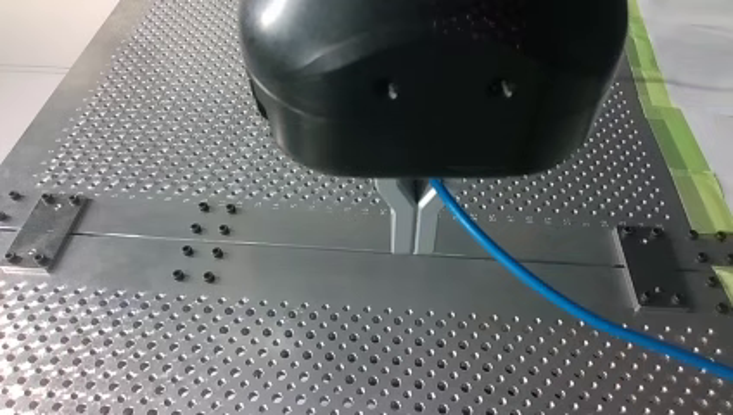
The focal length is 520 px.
- the spot at <70, 73> vs the spot at <33, 338>, which is further away
- the spot at <70, 73>
- which is nearer, the spot at <97, 54> or the spot at <567, 370>
- the spot at <567, 370>
- Is the spot at <396, 294> more remote from the camera than the spot at <526, 197>?
- nope
- What's the z-distance of the spot at <559, 175> from the camera?
- 62.4 centimeters
